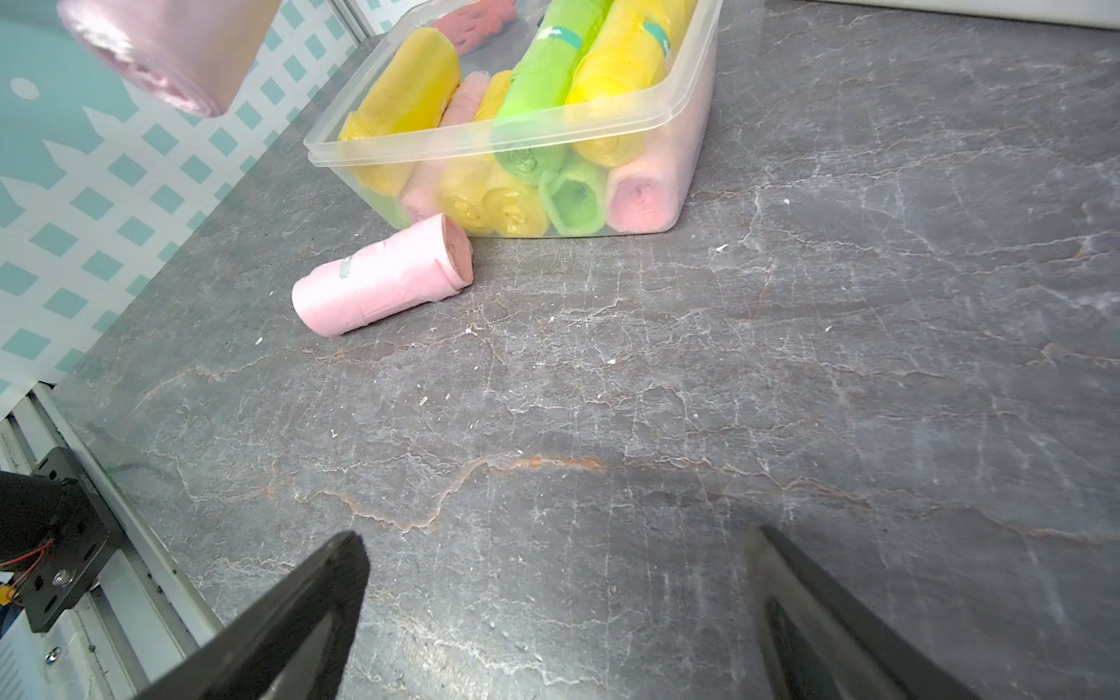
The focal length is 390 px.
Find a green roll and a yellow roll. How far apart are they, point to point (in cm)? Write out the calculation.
Green roll: pixel (573, 191), depth ≈ 24.8 cm
Yellow roll: pixel (406, 100), depth ≈ 31.2 cm
Gap in the image plane ≈ 15.8 cm
Depth gap = 31.2 - 24.8 = 6.4 cm
Distance = √(gap in the image plane² + depth gap²) = √(15.8² + 6.4²) = 17.0 cm
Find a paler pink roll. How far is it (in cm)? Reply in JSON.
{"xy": [181, 47], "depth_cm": 14.9}
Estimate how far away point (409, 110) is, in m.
0.312
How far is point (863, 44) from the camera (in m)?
0.282
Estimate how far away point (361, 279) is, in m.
0.287
